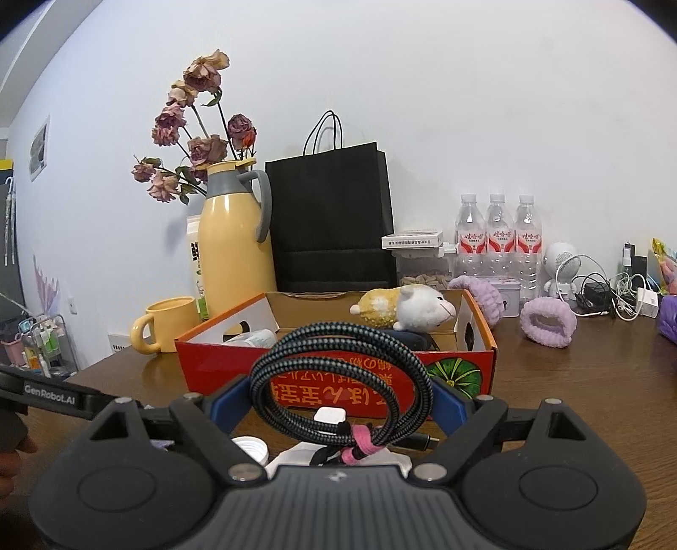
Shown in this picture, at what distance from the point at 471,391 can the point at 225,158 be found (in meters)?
0.625

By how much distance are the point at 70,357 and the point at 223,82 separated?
1706mm

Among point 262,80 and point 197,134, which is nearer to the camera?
point 262,80

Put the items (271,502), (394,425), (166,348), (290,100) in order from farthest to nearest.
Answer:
(290,100) → (166,348) → (394,425) → (271,502)

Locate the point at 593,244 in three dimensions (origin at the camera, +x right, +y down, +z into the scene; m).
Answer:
(0.575, -0.137, 0.530)

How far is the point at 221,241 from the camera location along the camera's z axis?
0.506 m

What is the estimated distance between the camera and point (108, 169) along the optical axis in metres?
0.906

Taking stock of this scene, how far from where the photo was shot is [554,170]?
0.520 metres

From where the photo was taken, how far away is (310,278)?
64.3cm

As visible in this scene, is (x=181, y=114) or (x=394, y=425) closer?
(x=394, y=425)

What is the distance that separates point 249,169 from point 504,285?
0.521m

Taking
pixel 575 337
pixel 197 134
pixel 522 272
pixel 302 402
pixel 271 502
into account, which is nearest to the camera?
pixel 271 502

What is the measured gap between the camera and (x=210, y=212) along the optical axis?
50.9 centimetres

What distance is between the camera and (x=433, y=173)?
61.3 cm

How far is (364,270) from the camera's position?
599 mm

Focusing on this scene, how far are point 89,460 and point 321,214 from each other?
0.603 m

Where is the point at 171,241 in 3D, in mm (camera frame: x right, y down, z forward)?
(-532, -203, 883)

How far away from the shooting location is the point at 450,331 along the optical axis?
46.0cm

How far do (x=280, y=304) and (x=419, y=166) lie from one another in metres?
0.416

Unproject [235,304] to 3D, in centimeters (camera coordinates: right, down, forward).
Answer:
(-18.2, -0.1, 53.0)

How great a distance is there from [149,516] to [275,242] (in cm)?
65.0

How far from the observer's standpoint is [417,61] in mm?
540

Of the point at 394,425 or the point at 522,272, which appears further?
the point at 522,272
